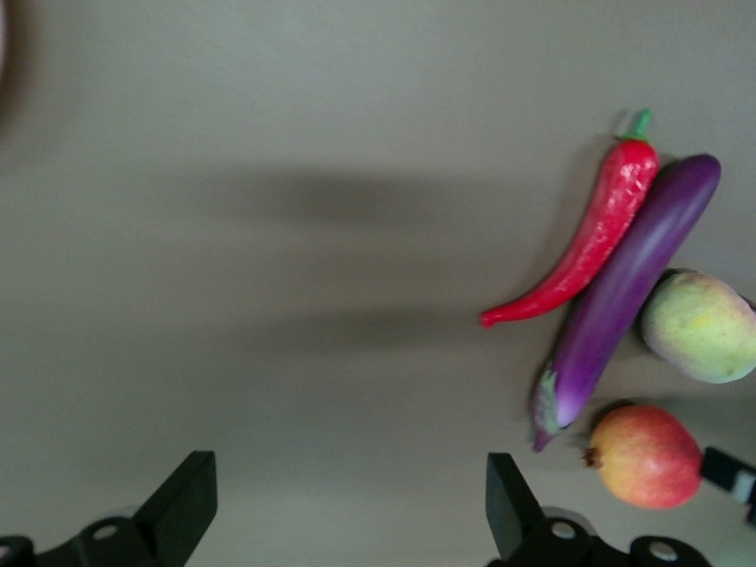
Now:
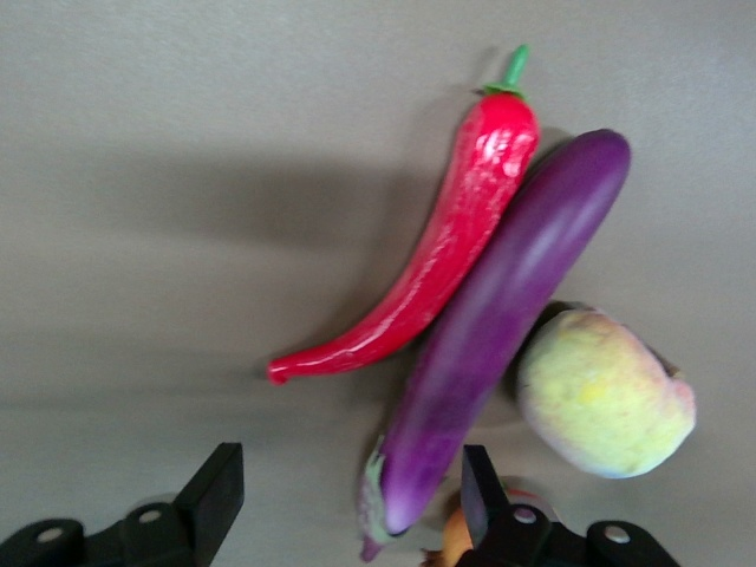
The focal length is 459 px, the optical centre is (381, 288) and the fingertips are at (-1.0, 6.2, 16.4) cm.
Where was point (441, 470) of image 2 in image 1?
[594, 380]
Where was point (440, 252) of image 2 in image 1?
[596, 239]
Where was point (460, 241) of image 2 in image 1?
[609, 231]
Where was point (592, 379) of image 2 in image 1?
[699, 313]
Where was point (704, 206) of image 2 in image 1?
out of view
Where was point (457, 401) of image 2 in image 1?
[607, 332]
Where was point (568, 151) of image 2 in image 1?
[677, 170]
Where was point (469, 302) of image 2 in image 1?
[614, 269]
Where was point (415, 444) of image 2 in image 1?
[578, 362]
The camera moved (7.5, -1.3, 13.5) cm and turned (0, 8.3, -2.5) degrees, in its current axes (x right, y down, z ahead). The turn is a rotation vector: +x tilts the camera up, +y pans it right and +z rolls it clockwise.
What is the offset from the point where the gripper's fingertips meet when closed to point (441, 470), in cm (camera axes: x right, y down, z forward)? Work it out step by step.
Same point in image 1: (594, 380)
Lens distortion: small
Corrected for the turn = (594, 380) rotated by (0, -8.3, 2.5) degrees = (514, 382)
Disparity in y = 382 − 470 = -88 px
Pixels from centre = 382 − 288 = 94 px
Depth = (focal length × move down − pixels from centre × move ahead) / disparity = (459 × (-1.3) − 94 × 13.5) / (-88) = (-596.7 − 1269) / (-88) = -1865.7 / (-88) = 21.2 cm
Right of the camera = (x − centre x) × depth / focal length = (441 − 381) × 21.2 / 459 = 2.8 cm
Down from the camera = (y − centre y) × depth / focal length = (470 − 288) × 21.2 / 459 = 8.4 cm
From the fingertips = (right, down, depth) − fingertips = (2.8, 8.4, 21.2) − (-1.0, 6.2, 16.4) = (3.8, 2.2, 4.8) cm
Between the fingers? no
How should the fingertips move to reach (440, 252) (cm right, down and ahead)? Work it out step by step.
Same point in image 1: (596, 239)
Lens distortion: small
Corrected for the turn = (596, 239) rotated by (0, -8.3, 2.5) degrees = (521, 249)
Disparity in x = 521 − 440 = 81 px
Pixels from centre = 521 − 381 = 140 px
Depth = (focal length × move right − pixels from centre × move ahead) / disparity = (459 × 7.5 − 140 × 13.5) / 81 = (3442.5 − 1890) / 81 = 1552.5 / 81 = 19.2 cm
Right of the camera = (x − centre x) × depth / focal length = (440 − 381) × 19.2 / 459 = 2.5 cm
Down from the camera = (y − centre y) × depth / focal length = (252 − 288) × 19.2 / 459 = -1.5 cm
From the fingertips = (right, down, depth) − fingertips = (2.5, -1.5, 19.2) − (-1.0, 6.2, 16.4) = (3.5, -7.7, 2.8) cm
Between the fingers? no
